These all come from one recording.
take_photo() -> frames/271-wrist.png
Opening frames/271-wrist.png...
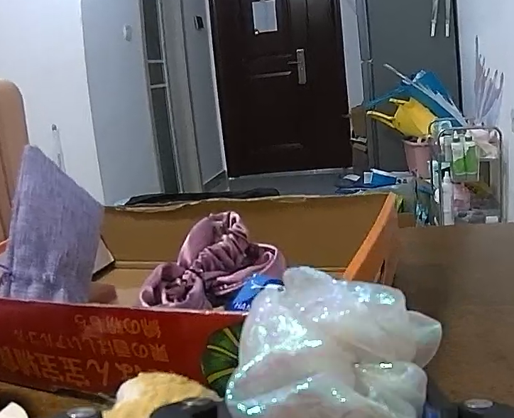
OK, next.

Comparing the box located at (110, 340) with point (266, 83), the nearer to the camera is the box located at (110, 340).
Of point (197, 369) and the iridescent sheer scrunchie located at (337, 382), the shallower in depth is the iridescent sheer scrunchie located at (337, 382).
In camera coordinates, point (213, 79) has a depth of 4.8 meters.
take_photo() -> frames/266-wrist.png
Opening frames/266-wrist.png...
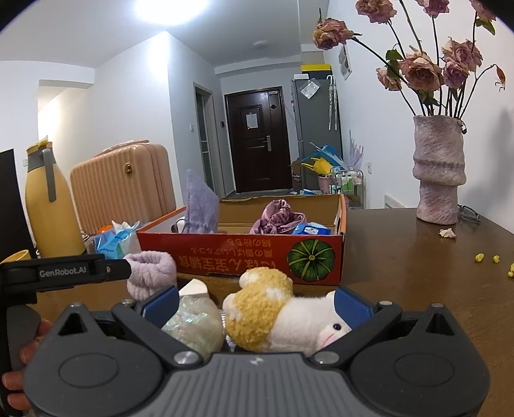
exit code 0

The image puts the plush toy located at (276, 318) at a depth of 0.2 meters.
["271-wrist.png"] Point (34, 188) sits 0.4 meters from the camera.
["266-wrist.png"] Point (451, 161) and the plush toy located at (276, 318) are 0.5 meters apart.
